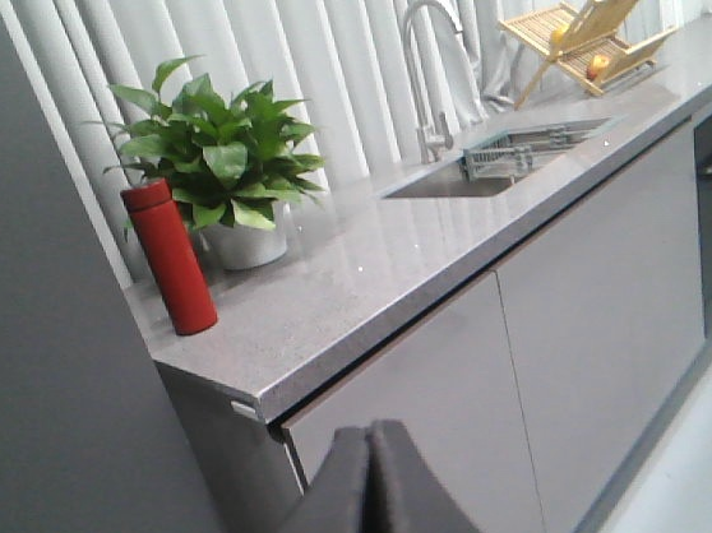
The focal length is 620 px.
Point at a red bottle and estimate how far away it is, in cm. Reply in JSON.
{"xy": [169, 255], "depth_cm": 89.6}
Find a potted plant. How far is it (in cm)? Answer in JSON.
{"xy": [227, 167], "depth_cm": 100.1}
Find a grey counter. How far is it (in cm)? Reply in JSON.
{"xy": [378, 274], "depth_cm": 99.4}
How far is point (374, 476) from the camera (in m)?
0.09
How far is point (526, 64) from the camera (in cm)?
209.6
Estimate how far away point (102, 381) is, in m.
0.62
